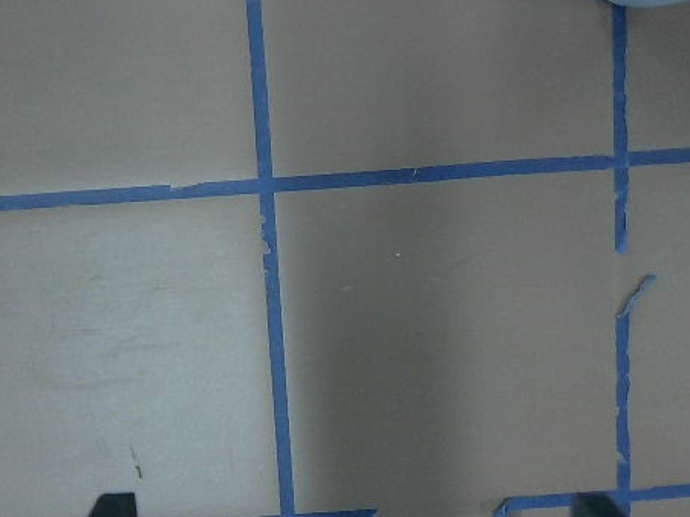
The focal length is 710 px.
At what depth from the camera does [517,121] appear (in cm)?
48.5

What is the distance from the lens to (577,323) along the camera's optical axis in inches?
19.91

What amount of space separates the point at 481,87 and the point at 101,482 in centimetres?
37.8

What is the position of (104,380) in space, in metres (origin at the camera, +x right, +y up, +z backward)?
(-0.167, -0.085, -0.483)

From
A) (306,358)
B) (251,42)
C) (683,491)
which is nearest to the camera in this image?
(251,42)

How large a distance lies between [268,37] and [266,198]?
10.5cm

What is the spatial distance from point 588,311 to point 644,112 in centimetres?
13.9

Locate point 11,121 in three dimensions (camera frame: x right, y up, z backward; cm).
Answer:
(-22.1, 9.1, -45.6)

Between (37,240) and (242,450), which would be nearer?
(37,240)

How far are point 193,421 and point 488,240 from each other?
240 millimetres

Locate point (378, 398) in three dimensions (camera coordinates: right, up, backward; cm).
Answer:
(2.3, -9.8, -50.1)

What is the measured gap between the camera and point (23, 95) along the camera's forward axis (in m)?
0.454

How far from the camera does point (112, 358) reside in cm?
48.1

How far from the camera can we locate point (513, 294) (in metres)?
0.499

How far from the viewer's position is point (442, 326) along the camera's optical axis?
498mm

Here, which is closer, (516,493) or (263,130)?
(263,130)

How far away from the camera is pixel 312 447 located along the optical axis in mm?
501

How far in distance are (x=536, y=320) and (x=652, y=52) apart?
0.638 ft

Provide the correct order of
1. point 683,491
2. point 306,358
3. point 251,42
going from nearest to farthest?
1. point 251,42
2. point 306,358
3. point 683,491

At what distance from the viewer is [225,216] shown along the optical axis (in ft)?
1.561

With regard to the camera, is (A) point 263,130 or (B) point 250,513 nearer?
(A) point 263,130

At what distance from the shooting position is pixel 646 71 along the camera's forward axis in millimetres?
489

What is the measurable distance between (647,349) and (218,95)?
1.130 feet
